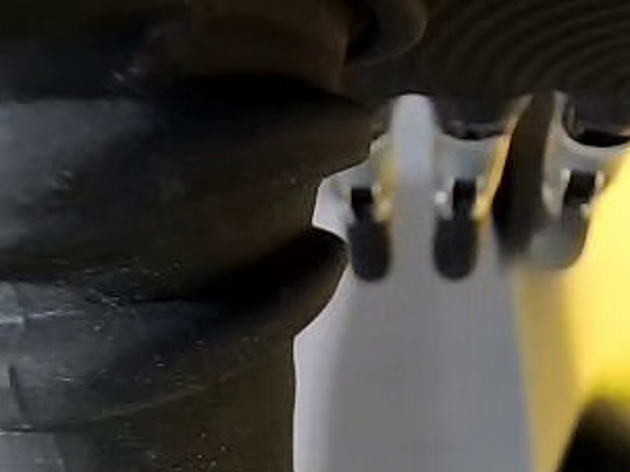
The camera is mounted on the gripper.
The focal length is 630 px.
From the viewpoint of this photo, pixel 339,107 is 6.6 cm away.
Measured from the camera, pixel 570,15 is 8.4 cm away.
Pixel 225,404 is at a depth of 6.3 cm.
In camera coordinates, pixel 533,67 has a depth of 9.4 cm.
